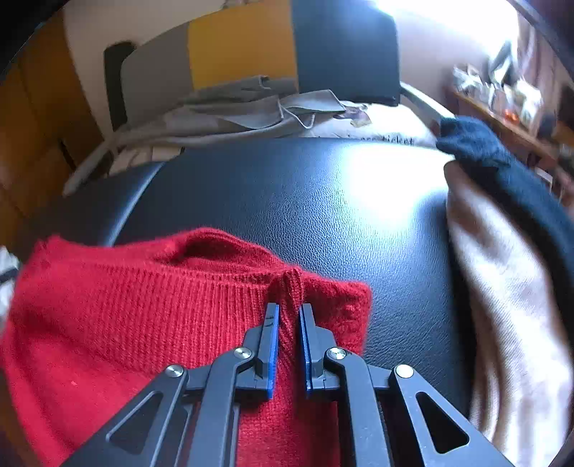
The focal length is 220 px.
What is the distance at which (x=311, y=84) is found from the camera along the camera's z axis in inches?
22.49

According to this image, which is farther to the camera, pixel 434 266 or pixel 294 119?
pixel 294 119

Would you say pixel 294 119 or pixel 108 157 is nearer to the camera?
pixel 294 119

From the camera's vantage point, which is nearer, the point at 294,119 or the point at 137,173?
the point at 137,173

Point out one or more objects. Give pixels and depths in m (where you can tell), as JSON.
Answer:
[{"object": "beige cloth", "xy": [502, 305]}, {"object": "red sweater", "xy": [143, 305], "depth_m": 0.117}, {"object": "cluttered shelf", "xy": [509, 100]}, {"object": "dark navy garment", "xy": [484, 151]}]

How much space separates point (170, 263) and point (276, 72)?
726 millimetres

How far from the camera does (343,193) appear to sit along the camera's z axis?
201mm

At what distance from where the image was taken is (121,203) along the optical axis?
0.817ft

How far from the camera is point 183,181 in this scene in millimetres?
247

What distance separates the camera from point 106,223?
227mm

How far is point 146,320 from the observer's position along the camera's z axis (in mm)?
112

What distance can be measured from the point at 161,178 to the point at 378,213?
279 mm

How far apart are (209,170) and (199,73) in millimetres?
646

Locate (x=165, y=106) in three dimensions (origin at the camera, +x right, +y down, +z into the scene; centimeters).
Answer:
(-47.0, -56.8, 63.2)

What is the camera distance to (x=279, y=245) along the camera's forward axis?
172 millimetres

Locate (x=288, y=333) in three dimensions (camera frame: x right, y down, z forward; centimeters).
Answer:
(0.1, 4.2, 11.0)

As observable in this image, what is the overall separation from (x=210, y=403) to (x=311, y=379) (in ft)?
0.120

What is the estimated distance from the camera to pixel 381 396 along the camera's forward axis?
6.3cm
